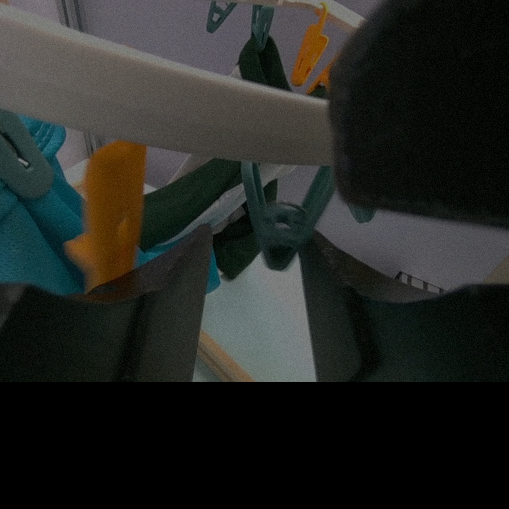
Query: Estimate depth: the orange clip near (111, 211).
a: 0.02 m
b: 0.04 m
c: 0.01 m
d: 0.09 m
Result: d
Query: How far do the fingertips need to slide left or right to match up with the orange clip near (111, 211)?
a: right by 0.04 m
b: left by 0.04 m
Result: b
